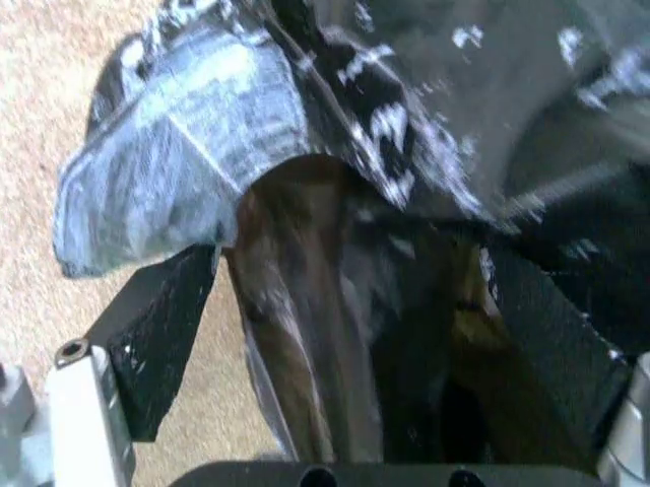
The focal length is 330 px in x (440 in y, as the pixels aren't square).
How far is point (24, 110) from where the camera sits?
1.126 ft

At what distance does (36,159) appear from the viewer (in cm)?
33.9

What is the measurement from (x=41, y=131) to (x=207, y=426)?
29.5cm

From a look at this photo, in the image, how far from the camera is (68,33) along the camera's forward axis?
14.55 inches

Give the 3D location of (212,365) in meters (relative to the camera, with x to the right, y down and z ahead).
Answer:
(-0.121, 0.098, 0.356)

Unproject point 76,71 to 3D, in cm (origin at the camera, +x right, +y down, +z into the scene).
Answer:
(-28.0, -14.9, 36.7)

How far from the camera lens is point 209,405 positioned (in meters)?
0.347

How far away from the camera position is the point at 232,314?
37.2 centimetres

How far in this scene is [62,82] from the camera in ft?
1.180

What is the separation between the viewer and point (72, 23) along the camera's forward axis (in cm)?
37.3

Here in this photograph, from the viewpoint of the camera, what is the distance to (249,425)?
1.161ft

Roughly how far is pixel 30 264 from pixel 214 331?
0.184m

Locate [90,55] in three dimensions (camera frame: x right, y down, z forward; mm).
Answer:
(-270, -166, 374)

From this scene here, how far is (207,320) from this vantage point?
0.363 meters

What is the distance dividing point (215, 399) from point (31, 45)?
1.162 ft

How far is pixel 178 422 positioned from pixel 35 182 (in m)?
0.239
